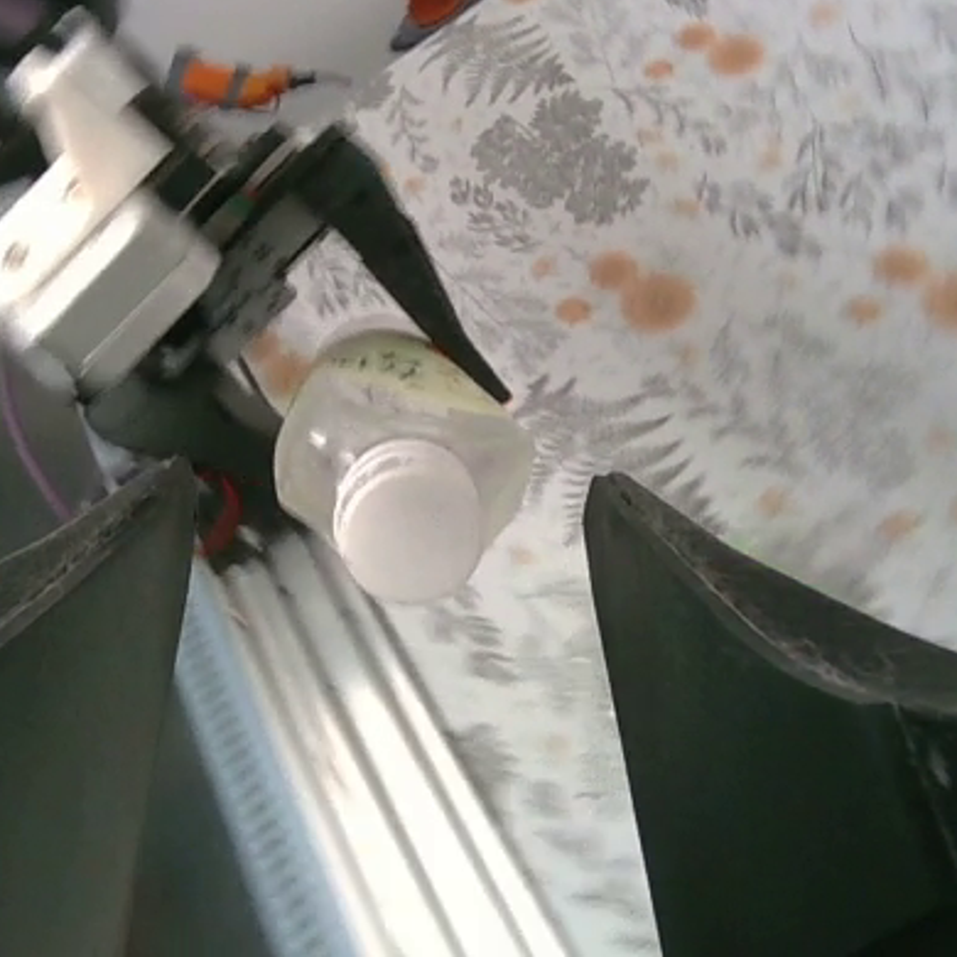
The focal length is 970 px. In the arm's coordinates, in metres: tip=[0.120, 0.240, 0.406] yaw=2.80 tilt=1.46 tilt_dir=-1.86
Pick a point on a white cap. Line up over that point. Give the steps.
White cap: at (408, 504)
Where the gripper would land: (722, 834)
Offset right in the picture ≈ -0.012 m
Offset up in the picture ≈ 0.017 m
Picture right, in the arm's axes = (cos(yaw), sin(yaw)) = (cos(2.80), sin(2.80)) = (-0.942, 0.335)
Picture up, in the arm's axes = (-sin(yaw), cos(yaw)) = (-0.335, -0.942)
Move = offset right × picture right + offset up × picture up = -0.012 × (-0.942, 0.335) + 0.017 × (-0.335, -0.942) = (0.006, -0.020) m
Goal = tip + move = (0.120, 0.240) + (0.006, -0.020) = (0.126, 0.220) m
Length of the move = √(0.006² + (-0.020)²) = 0.021 m
Lined up already (within 0.02 m)? 0.021 ≥ 0.02, so no
